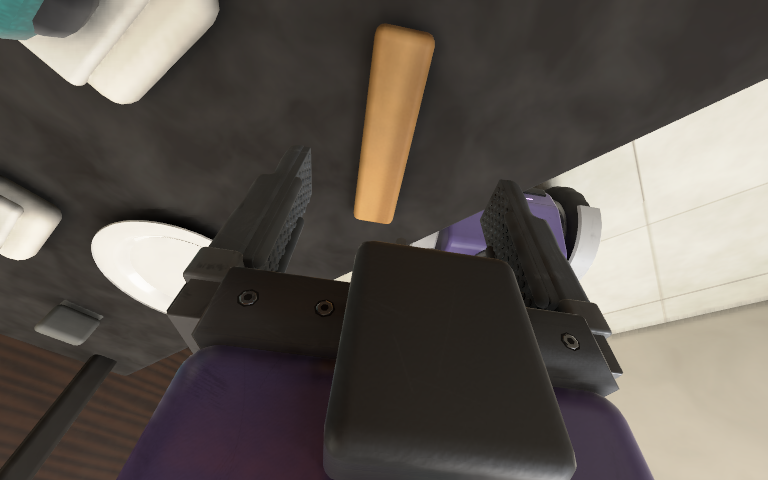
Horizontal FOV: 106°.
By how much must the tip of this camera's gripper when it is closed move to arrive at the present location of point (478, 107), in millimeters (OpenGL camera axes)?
(49, 54, -27)

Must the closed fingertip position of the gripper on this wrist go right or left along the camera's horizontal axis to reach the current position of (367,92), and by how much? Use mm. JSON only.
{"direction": "left", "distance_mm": 20}

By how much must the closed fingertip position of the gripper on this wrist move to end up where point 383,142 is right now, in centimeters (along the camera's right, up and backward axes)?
(-1.0, 3.4, -3.2)

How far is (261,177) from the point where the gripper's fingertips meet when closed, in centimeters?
7.0

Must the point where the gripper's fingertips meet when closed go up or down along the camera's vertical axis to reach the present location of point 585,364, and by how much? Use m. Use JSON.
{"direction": "down", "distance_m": 0.058}

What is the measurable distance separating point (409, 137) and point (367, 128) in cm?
2.7

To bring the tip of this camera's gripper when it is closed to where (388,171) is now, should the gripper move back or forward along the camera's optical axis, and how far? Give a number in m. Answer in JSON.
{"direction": "forward", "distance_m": 0.047}

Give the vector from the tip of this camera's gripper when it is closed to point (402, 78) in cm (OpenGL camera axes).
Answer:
(0.1, 6.0, -0.6)

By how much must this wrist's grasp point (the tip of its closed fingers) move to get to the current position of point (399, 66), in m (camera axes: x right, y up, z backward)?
(-0.001, 0.065, -0.002)

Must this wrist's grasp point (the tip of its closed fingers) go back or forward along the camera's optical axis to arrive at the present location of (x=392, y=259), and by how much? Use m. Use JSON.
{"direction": "back", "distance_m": 0.102}

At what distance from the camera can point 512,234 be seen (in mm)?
121

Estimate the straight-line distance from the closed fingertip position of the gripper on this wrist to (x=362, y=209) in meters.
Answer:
0.076

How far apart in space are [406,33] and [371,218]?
123 mm

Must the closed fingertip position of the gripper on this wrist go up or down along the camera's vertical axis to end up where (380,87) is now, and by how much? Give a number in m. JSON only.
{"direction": "up", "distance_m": 0.058}

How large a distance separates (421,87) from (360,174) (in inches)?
2.70

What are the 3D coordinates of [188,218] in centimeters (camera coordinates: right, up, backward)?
(-17.5, 1.9, -26.3)

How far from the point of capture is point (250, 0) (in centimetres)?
15.3

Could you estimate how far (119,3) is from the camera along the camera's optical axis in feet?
0.441

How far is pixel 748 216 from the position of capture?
111.4 cm

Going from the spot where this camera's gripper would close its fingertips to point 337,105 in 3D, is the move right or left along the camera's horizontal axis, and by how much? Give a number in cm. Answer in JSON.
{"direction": "left", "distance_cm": 3.9}
